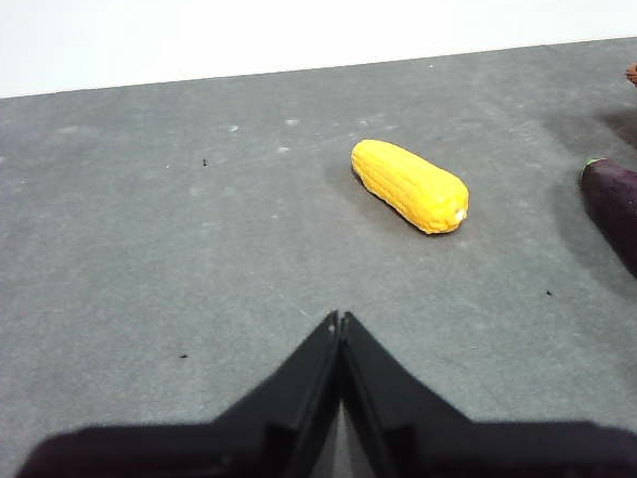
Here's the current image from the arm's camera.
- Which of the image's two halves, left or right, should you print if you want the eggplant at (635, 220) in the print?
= right
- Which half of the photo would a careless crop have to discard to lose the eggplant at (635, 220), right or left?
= right
